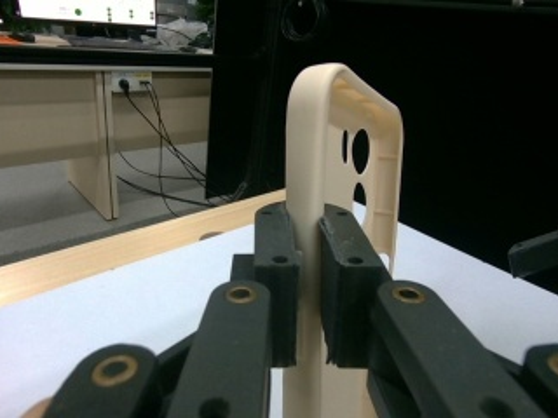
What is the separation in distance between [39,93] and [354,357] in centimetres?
161.8

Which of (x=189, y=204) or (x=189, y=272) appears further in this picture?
(x=189, y=204)

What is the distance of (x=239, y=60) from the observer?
4.406 ft

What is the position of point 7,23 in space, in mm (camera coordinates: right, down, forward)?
(-1082, -742, 1472)

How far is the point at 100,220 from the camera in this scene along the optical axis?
1.738 m

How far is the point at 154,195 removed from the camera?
199.6 centimetres

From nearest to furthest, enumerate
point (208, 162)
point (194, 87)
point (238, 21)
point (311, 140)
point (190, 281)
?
point (311, 140), point (190, 281), point (238, 21), point (208, 162), point (194, 87)

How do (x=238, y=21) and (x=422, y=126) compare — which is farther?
(x=238, y=21)

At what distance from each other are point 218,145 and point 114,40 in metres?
0.703

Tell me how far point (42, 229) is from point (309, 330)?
73.01 inches

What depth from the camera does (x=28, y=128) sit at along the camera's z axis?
1.383 m

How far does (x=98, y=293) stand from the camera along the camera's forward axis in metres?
0.368

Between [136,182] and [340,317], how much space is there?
7.211ft

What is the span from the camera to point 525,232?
99.1cm

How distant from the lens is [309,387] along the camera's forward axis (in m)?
0.103

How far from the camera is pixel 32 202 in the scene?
1.822 meters

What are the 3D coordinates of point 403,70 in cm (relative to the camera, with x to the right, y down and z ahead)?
(36.2, -40.3, 110.6)
